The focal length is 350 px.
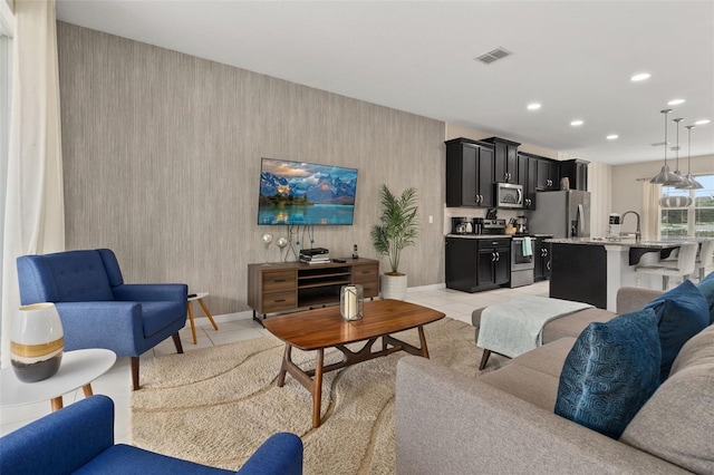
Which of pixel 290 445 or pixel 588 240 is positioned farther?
pixel 588 240

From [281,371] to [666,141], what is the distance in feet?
25.9

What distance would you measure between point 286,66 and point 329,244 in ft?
6.85

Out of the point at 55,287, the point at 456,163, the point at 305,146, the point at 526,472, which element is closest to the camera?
the point at 526,472

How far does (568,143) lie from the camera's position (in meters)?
6.80

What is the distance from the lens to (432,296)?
201 inches

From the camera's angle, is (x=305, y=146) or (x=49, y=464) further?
(x=305, y=146)

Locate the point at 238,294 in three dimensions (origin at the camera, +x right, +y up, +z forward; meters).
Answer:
(-1.29, -0.62, 3.80)

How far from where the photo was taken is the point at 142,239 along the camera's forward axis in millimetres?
3268

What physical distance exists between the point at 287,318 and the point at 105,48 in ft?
9.64

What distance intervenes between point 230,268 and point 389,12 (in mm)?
2822

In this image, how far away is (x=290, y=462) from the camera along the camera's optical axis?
0.82 metres

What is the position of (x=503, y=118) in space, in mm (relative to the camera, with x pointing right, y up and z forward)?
(2242, 1816, 5352)

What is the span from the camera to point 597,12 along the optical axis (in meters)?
2.71

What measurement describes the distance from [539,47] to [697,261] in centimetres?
356

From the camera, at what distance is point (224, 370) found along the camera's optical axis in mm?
2445

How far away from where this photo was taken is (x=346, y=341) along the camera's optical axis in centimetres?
191

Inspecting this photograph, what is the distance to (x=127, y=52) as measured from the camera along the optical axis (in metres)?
3.20

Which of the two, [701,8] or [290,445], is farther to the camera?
[701,8]

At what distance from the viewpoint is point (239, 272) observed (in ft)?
12.5

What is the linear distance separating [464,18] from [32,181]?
3.46 meters

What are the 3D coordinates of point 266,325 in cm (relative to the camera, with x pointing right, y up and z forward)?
(-55, -53, 213)

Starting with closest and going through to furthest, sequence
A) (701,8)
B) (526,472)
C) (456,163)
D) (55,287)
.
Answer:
(526,472), (55,287), (701,8), (456,163)
